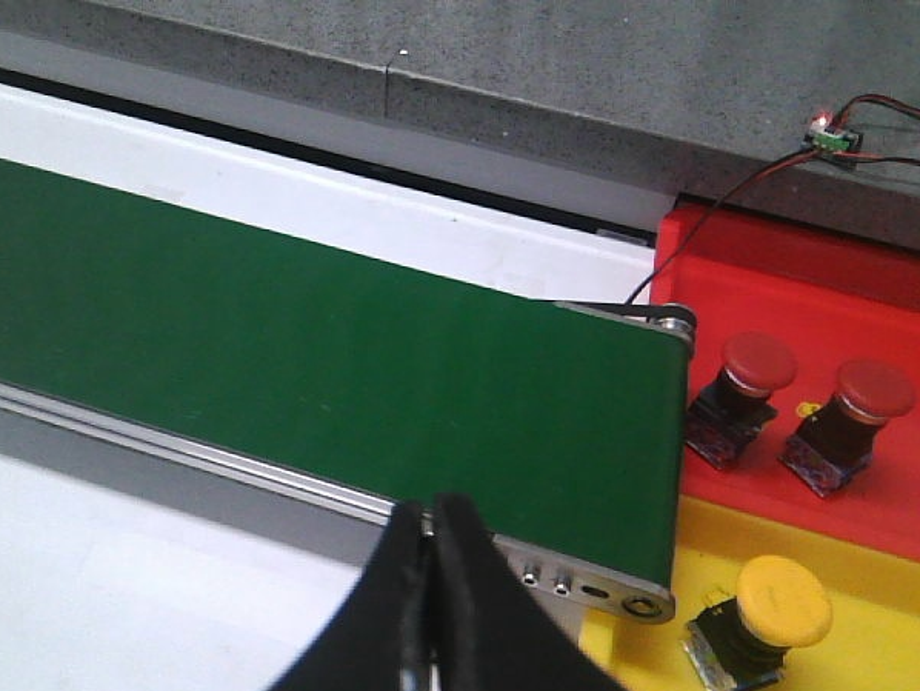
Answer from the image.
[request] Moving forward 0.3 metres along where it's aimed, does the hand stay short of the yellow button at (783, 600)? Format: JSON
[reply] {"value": false}
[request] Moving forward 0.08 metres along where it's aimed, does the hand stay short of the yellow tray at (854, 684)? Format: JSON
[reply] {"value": true}
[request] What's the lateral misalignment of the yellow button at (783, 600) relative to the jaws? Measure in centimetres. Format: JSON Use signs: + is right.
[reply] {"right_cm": 13.8}
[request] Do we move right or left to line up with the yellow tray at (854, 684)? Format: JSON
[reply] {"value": "right"}
